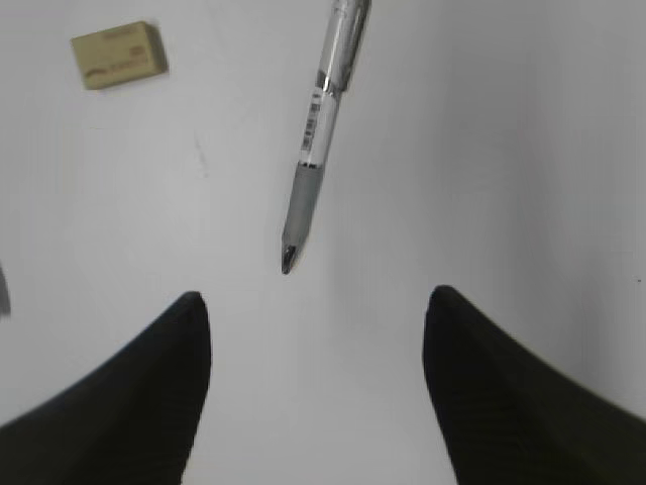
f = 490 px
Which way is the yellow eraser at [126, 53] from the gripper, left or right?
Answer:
left
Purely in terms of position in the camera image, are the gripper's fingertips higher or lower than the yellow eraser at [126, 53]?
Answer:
lower
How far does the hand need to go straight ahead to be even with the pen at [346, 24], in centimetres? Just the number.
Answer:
12.3
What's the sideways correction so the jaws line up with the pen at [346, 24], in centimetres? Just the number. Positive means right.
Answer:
1.4
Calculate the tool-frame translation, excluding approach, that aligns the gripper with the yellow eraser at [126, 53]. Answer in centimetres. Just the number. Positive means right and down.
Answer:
-7.7, -5.2
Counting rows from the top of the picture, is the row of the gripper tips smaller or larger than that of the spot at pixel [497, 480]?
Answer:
smaller
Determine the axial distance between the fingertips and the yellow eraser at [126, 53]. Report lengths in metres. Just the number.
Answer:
0.117
